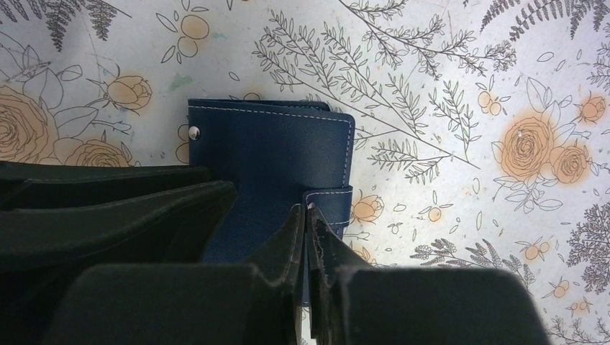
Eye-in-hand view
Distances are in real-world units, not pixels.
est. distance pixel (31, 187) to pixel (439, 47): 19.4 centimeters.
pixel (439, 47) depth estimate: 17.7 centimeters.
pixel (271, 294) range from camera: 4.3 centimeters.
deeper of pixel (115, 212) and pixel (385, 41): Pixel (385, 41).
